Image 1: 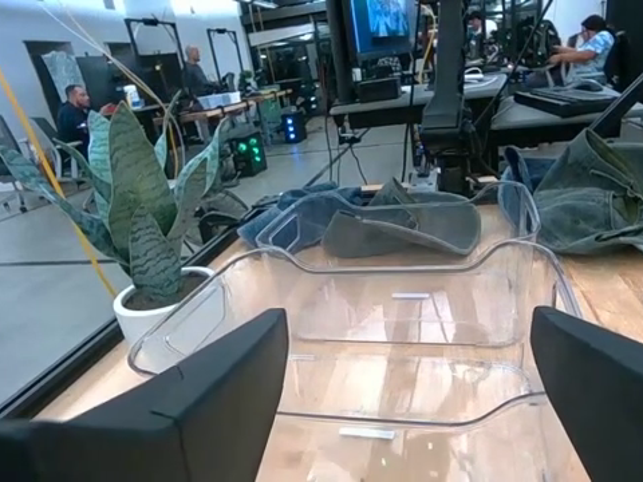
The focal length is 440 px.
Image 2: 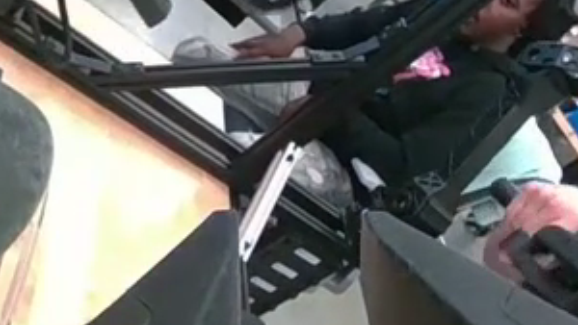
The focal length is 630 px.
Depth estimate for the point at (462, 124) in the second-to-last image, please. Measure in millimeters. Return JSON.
{"value_mm": 679}
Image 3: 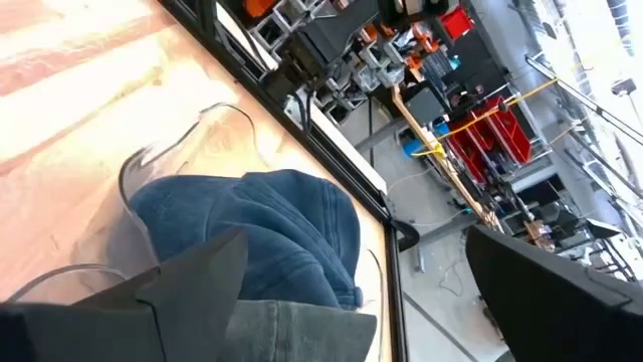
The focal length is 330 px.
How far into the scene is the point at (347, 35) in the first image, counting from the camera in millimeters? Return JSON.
{"value_mm": 1058}
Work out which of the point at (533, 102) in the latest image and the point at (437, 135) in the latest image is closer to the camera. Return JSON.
{"value": "point at (437, 135) in the latest image"}
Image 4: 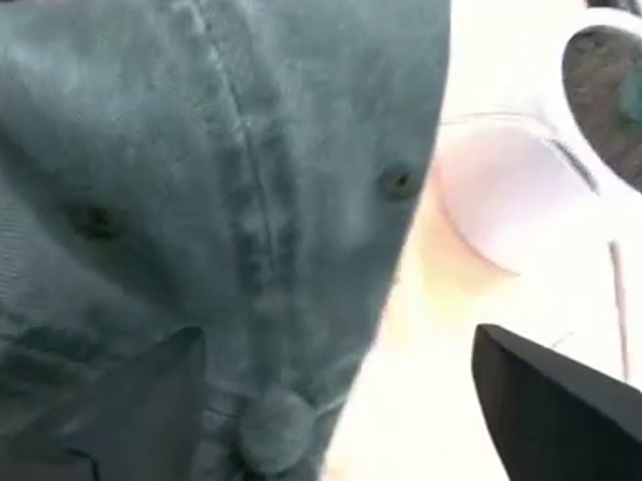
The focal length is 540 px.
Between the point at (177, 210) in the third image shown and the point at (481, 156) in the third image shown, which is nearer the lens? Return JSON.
{"value": "point at (177, 210) in the third image shown"}
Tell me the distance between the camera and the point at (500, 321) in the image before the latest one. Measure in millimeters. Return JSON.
{"value_mm": 88}
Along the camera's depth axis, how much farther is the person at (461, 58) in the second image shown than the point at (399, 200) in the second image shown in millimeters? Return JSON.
{"value_mm": 530}
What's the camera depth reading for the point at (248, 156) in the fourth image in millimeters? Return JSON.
{"value_mm": 95}
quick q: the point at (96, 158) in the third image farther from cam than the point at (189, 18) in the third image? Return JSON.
{"value": false}
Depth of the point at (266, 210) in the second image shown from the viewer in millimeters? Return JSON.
{"value_mm": 748}
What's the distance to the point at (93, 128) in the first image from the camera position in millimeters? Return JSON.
{"value_mm": 438}
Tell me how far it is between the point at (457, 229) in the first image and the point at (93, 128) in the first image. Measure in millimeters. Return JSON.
{"value_mm": 449}
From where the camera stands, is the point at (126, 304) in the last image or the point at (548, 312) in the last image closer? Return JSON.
{"value": "point at (126, 304) in the last image"}
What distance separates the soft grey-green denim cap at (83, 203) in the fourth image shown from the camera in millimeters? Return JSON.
{"value_mm": 91}
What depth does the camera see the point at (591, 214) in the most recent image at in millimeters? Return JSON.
{"value_mm": 203}
